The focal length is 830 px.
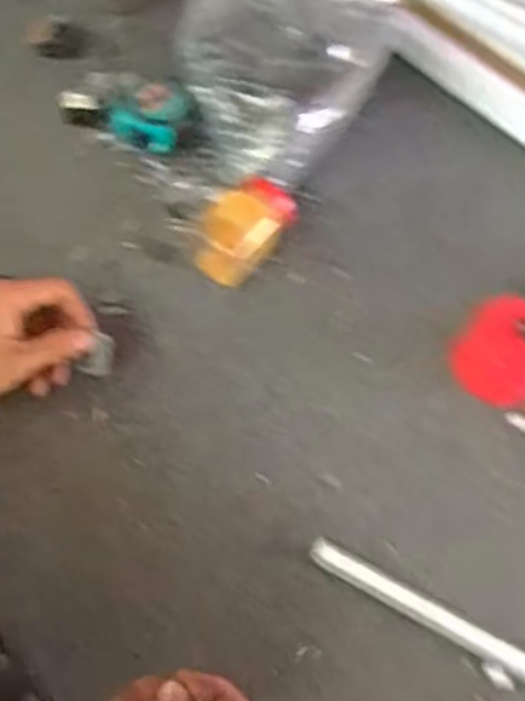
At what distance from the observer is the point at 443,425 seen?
0.645m

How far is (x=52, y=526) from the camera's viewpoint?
0.580 meters

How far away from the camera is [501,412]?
665mm

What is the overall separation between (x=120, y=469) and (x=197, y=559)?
0.280 feet

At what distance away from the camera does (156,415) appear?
62.6cm

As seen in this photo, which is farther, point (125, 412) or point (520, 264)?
point (520, 264)

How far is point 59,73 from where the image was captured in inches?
31.88

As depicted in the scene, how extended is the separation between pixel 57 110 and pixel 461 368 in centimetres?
44.0

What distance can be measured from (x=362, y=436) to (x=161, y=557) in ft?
0.575

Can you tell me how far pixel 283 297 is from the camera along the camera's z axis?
2.278 ft

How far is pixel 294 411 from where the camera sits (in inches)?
25.35

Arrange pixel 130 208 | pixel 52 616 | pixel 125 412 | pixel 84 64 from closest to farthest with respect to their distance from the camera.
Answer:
pixel 52 616
pixel 125 412
pixel 130 208
pixel 84 64

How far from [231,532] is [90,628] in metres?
0.117

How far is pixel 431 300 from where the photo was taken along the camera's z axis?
0.740 metres

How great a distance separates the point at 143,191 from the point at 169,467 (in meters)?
0.264

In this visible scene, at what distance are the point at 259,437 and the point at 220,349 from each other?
0.082 metres

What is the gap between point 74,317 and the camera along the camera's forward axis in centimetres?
60.8

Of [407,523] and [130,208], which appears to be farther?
[130,208]

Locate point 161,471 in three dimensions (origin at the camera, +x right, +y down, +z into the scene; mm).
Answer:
(-75, 88, 604)

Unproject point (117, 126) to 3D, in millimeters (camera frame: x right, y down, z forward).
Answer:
(-135, -208, 758)

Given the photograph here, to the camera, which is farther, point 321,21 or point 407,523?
point 321,21

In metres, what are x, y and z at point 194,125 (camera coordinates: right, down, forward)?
(-0.062, -0.202, 0.739)

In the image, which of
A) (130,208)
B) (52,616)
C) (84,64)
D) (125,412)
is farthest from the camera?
(84,64)
